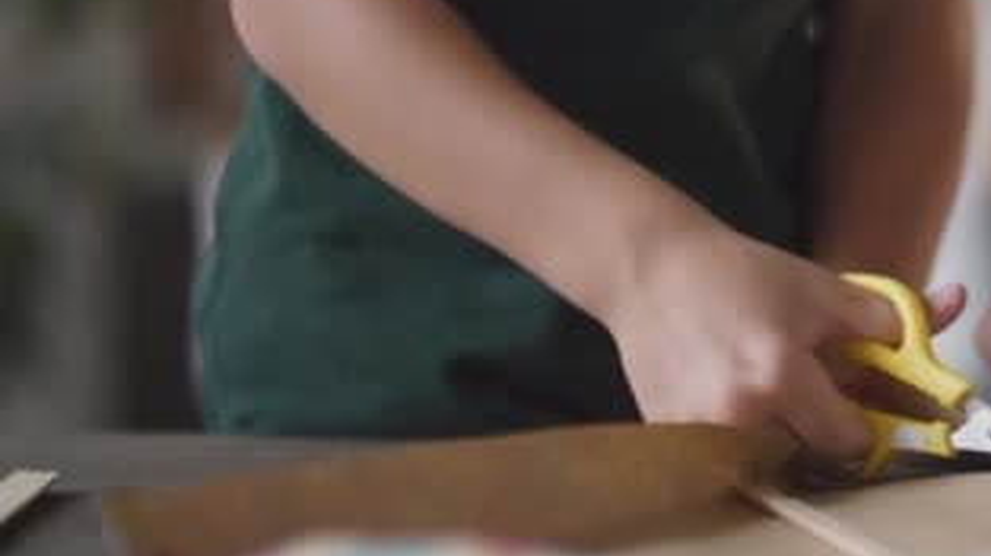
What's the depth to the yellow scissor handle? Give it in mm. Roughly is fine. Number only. 1189
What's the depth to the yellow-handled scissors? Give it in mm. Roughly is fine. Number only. 1184
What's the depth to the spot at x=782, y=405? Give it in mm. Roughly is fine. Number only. 1139
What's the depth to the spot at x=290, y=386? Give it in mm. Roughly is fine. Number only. 1434
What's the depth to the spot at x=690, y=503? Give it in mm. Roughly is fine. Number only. 1091
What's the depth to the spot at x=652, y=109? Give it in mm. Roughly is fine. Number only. 1452
